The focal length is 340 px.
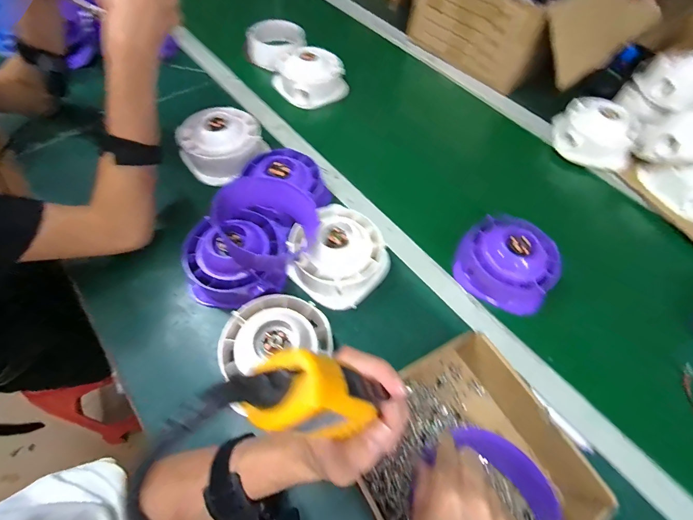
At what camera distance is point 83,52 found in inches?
22.97

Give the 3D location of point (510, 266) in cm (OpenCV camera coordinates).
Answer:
(23.7, 1.0, 49.7)

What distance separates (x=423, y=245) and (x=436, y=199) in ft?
0.489

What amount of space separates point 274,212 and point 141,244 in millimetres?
205

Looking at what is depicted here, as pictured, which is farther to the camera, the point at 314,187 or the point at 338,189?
the point at 338,189

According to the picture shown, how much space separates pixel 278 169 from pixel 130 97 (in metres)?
0.204

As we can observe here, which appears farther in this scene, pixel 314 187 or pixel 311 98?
pixel 311 98

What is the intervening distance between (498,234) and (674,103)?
498mm

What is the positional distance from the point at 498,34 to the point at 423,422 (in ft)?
2.595

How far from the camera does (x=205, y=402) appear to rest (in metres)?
0.124

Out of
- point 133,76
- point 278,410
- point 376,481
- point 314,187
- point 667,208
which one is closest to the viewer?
point 278,410

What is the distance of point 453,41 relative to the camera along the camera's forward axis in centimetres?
81.0

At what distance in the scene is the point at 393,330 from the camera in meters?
0.473

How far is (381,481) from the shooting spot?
37.5cm

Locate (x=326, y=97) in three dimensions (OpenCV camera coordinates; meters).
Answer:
(-0.043, -0.345, 0.731)

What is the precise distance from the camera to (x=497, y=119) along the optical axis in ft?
2.927

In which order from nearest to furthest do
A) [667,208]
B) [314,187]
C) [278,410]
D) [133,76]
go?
[278,410]
[133,76]
[314,187]
[667,208]

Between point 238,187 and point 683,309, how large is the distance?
751 mm

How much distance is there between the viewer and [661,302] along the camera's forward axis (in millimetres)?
618

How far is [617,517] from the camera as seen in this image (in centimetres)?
41.0

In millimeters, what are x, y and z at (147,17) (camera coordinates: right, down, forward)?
(-230, -280, 397)

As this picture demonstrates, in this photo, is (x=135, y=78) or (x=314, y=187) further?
(x=314, y=187)

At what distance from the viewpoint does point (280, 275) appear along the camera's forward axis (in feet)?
1.554
